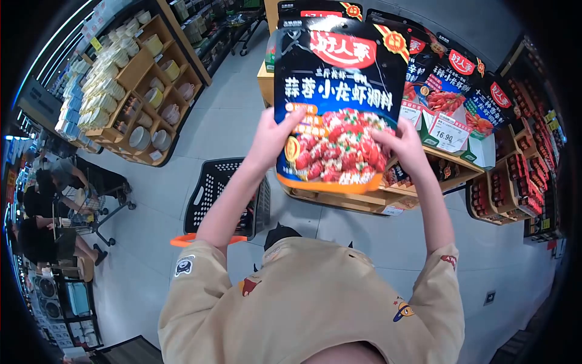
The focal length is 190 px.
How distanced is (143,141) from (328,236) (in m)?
1.886

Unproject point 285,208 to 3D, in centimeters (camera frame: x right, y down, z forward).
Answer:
(-1.9, 15.3, 149.4)

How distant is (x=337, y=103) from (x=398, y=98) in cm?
9.5

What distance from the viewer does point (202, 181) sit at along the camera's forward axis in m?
1.038

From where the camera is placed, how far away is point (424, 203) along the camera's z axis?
25.7 cm

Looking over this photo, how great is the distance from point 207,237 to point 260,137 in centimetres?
20.9

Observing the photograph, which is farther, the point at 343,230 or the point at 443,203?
the point at 343,230

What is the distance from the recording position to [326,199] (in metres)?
1.357

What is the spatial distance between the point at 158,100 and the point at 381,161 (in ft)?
6.413

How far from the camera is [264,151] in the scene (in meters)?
0.247

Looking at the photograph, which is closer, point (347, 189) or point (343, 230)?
point (347, 189)

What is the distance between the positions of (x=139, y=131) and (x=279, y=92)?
1850 millimetres

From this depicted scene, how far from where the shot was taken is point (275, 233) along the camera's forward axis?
2.733 ft

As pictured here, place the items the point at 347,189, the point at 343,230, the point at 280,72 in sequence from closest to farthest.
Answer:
the point at 280,72, the point at 347,189, the point at 343,230

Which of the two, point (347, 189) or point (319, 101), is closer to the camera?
point (319, 101)

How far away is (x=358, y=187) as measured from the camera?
0.272 metres

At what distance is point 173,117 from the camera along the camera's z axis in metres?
1.700

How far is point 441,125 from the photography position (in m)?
0.331

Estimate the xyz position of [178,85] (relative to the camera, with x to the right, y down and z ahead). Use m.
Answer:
(-1.299, -1.222, 1.659)

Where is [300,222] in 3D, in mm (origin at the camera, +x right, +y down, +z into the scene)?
(93, 258, 1431)

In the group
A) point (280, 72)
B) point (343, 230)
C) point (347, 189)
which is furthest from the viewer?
point (343, 230)

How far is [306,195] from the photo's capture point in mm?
1388

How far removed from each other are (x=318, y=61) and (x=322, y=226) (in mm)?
1317
